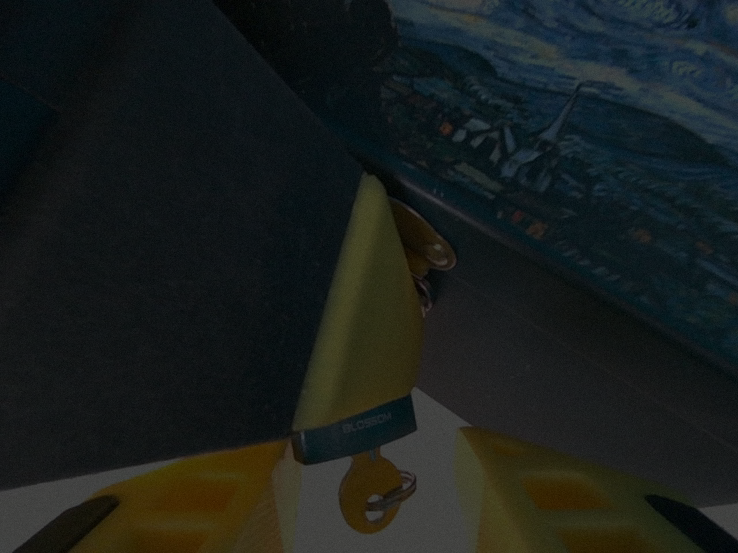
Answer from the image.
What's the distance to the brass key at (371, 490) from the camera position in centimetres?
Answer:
Around 8.9 cm.
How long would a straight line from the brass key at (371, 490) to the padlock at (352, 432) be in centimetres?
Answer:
Around 1.8 cm.
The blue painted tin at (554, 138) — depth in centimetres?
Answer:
Around 8.3 cm.
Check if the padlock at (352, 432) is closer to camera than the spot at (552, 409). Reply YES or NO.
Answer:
YES.
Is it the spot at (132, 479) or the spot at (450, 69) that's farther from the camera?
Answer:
The spot at (450, 69).
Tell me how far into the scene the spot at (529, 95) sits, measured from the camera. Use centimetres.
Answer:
Around 8.8 cm.
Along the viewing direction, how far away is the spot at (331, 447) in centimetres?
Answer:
Around 7.7 cm.
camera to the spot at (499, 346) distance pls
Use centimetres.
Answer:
Around 9.6 cm.
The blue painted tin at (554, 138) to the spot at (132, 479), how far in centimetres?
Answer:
Around 9.2 cm.
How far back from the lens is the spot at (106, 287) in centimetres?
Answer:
Around 4.3 cm.
